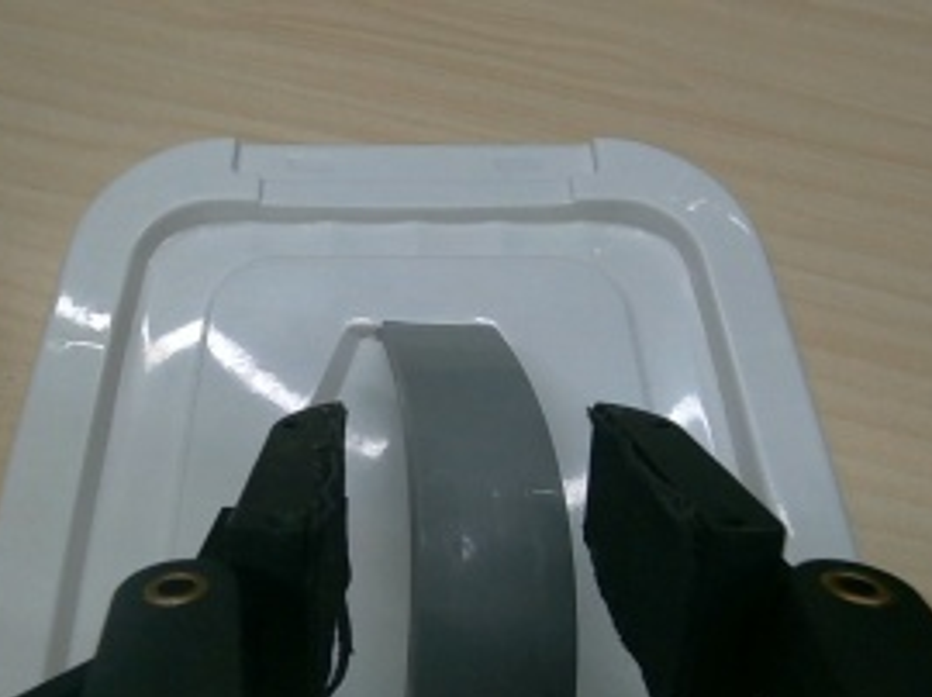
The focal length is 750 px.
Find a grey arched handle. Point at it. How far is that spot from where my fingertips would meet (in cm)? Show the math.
Where the fingertips would meet: pixel (462, 457), depth ≈ 11.2 cm
Grey arched handle: pixel (484, 519), depth ≈ 11.1 cm
Ahead = object depth − fingertip depth = 11.1 − 11.2 = -0.1 cm
Right of the fingertips ≈ 0.3 cm
Down from the fingertips ≈ 0.9 cm
Total distance = √(ahead² + right² + down²) = √((-0.1)² + 0.3² + 0.9²) = 1.0 cm
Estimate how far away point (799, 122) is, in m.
0.213
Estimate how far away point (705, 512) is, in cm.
7.4
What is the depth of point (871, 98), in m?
0.218
